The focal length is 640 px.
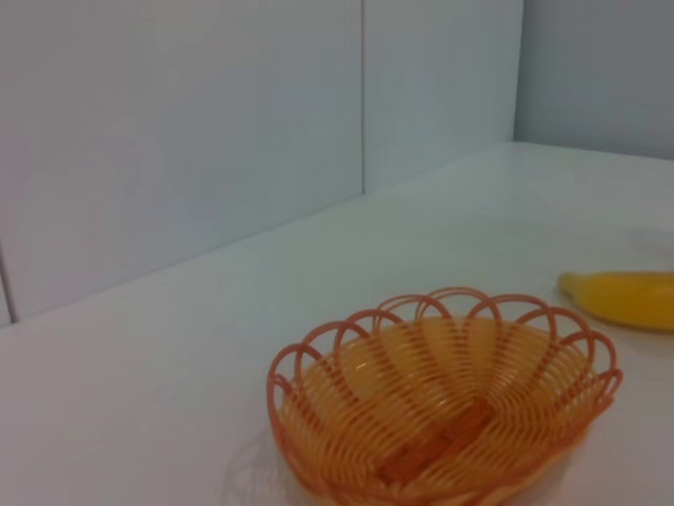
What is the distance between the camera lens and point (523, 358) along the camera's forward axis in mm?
341

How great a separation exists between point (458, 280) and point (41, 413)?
29.6 centimetres

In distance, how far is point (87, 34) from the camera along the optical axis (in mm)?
426

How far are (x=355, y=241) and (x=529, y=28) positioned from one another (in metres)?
0.497

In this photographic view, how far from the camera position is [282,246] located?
0.572 m

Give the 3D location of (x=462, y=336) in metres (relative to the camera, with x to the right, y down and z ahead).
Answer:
(0.073, 0.044, 0.351)

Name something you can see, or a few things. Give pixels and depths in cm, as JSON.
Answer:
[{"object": "banana", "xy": [627, 297], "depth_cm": 40.6}, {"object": "basket", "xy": [316, 353], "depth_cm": 30.6}]

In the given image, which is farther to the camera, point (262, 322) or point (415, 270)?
point (415, 270)

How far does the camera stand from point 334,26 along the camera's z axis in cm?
59.9

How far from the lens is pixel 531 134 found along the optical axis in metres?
0.932

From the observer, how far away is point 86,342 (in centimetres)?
42.1

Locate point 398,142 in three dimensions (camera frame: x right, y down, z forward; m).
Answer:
(0.078, -0.129, 0.729)

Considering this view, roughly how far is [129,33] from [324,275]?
0.737ft

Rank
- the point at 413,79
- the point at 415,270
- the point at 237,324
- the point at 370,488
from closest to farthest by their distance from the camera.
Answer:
the point at 370,488 → the point at 237,324 → the point at 415,270 → the point at 413,79

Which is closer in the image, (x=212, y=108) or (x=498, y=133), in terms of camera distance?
(x=212, y=108)

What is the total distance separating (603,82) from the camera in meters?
0.846

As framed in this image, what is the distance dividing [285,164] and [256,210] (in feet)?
0.171

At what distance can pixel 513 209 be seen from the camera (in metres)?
0.646
